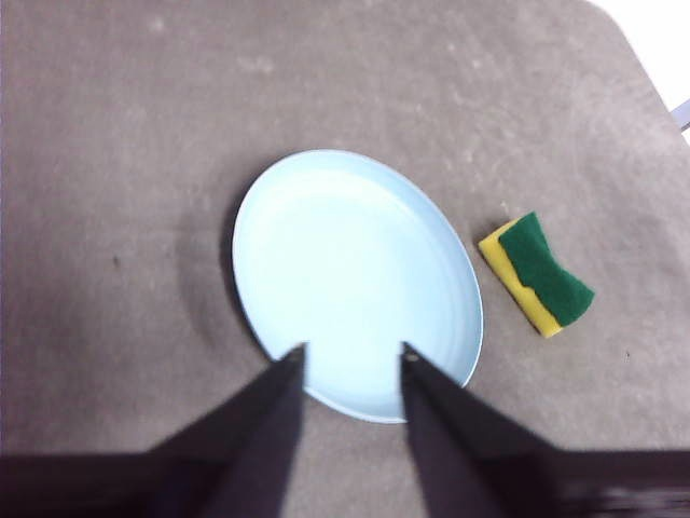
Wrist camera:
Suppose two copies of the yellow-and-green sponge slid sideways at the same speed in opposite directions. Which way, left or right, is the one that exits the photo last going?
A: right
B: left
=> B
If the camera had to dodge the yellow-and-green sponge, which way should it dodge, right or left?
A: left
B: right
=> A
